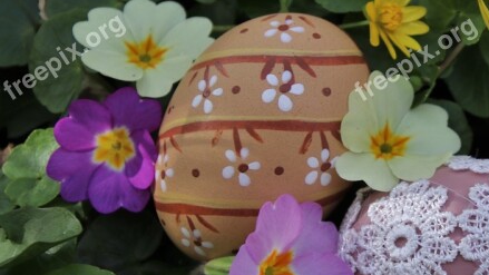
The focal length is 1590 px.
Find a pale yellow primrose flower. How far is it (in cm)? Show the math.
Position in the image: (144, 43)
Edge pixels: (75, 38), (213, 41)
Span in pixels = sqrt((213 - 75)^2 + (41 - 38)^2) = 138 px
True span: about 3.2 cm
Depth = focal length * true span / span in pixels = 1590 * 3.2 / 138 = 36.9 cm
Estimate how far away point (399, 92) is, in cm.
35.5
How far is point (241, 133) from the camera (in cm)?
34.2
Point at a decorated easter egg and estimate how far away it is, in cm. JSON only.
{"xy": [465, 264], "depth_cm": 33.3}
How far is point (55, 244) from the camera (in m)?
0.34
